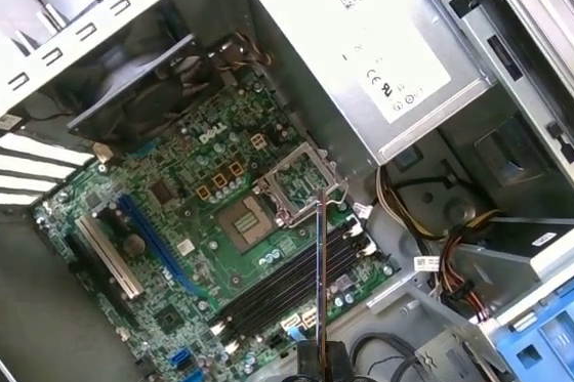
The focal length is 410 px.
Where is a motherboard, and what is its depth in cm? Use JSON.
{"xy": [186, 234], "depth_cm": 37.1}
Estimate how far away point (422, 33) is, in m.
0.22
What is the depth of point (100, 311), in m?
0.38
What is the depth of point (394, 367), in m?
0.38
